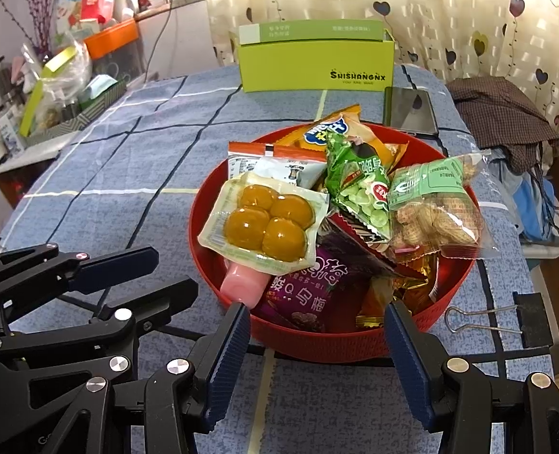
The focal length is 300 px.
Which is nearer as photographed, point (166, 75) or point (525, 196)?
point (525, 196)

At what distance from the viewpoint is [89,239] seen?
299 mm

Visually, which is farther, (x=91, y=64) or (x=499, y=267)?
(x=91, y=64)

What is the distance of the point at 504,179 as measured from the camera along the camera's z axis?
1.646ft

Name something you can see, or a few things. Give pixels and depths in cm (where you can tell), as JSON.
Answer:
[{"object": "blue checked tablecloth", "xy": [134, 154], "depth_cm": 41.0}, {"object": "green label", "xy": [430, 179], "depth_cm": 15.6}, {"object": "orange chip bag", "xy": [331, 128]}, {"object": "orange strip", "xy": [245, 147], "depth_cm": 24.3}, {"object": "pink plastic bottle", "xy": [242, 286], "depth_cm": 17.0}]

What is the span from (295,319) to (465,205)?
0.401 feet

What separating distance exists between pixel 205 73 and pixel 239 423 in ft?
2.346

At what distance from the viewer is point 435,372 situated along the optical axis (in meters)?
0.066

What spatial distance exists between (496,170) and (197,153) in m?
0.593

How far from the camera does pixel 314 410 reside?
0.156 metres

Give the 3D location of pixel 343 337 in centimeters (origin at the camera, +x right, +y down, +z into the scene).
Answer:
(3.1, 5.5, 13.6)

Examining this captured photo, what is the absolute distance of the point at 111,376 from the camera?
0.076 meters

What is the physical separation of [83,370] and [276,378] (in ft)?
0.419

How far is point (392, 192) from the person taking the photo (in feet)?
0.571

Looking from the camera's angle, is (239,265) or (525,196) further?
(525,196)

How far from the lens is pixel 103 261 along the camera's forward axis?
0.461 ft

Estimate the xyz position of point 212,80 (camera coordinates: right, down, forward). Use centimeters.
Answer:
(-15.7, -32.2, 58.9)

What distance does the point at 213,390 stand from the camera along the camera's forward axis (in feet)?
0.239
